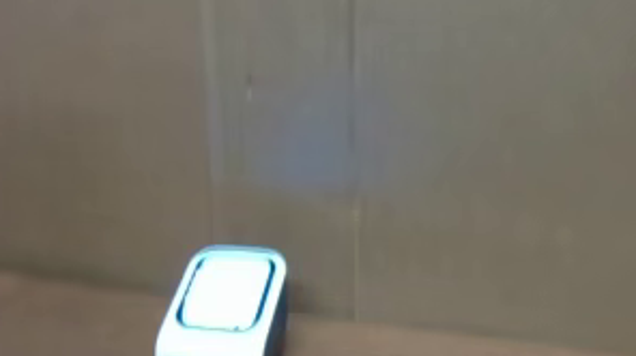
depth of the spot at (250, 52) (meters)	0.645
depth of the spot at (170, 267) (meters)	0.758
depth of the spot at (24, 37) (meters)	0.720
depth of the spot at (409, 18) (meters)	0.585
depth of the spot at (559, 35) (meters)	0.549
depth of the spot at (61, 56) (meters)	0.714
